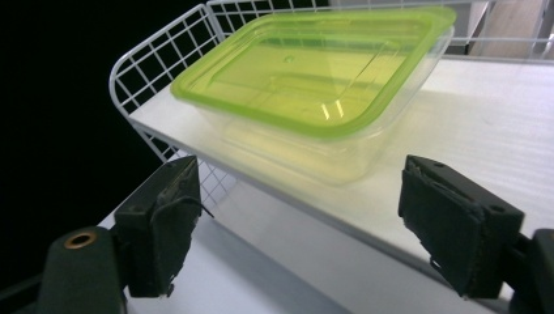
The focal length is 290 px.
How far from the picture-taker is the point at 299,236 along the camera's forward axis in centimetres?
35.3

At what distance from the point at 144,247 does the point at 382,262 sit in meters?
0.287

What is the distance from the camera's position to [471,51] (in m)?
1.368

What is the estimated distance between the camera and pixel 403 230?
128mm

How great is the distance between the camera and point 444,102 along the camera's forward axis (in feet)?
0.567

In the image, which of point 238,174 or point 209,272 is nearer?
point 238,174

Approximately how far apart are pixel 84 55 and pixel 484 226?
3.393ft

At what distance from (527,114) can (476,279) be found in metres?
0.128

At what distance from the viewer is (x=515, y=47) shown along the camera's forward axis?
1287 millimetres

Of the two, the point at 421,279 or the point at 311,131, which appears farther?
the point at 421,279

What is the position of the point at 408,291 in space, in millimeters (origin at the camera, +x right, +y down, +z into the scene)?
(128, 130, 274)

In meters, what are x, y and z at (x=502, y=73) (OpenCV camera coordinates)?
(0.139, -0.051, 0.173)

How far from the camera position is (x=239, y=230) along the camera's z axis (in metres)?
0.388

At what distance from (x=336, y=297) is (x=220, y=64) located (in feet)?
0.821

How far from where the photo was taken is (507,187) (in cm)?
12.7

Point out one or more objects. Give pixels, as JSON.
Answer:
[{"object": "lime-green lid", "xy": [314, 85]}]

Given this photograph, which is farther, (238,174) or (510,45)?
(510,45)

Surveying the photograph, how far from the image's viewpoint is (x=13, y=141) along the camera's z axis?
753 millimetres
